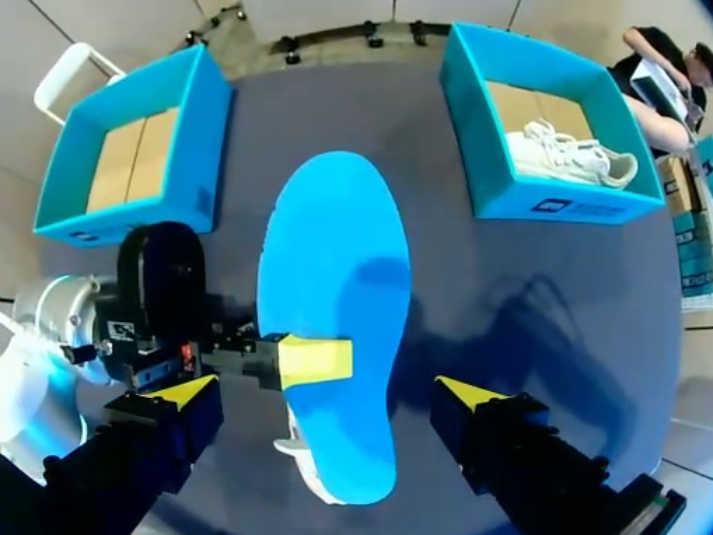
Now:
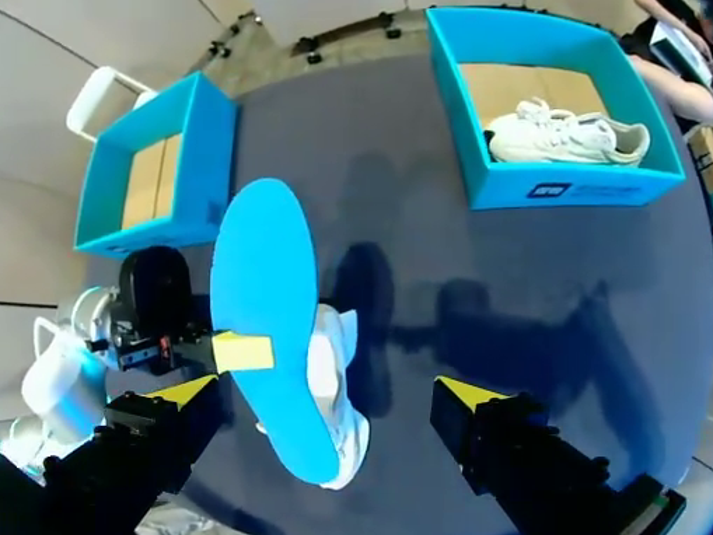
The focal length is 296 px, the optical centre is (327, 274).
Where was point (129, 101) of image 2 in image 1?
[99, 82]
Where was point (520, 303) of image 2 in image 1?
[518, 309]
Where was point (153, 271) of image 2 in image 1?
[166, 255]
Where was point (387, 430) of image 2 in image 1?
hidden
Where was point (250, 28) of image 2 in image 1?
[230, 22]
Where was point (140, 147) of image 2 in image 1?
[115, 125]
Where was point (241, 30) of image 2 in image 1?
[221, 23]
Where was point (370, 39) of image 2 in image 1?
[351, 46]
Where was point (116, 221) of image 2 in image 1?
[81, 204]
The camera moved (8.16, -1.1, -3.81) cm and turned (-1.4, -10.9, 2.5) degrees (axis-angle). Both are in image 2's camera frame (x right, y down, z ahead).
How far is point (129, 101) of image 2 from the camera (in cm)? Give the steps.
Match in image 1: (99, 82)
Lens distortion: too large to triangulate
Estimated depth: about 137.0 cm
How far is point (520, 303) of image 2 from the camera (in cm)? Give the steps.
Match in image 1: (518, 309)
Lens distortion: too large to triangulate
Estimated depth: about 35.5 cm
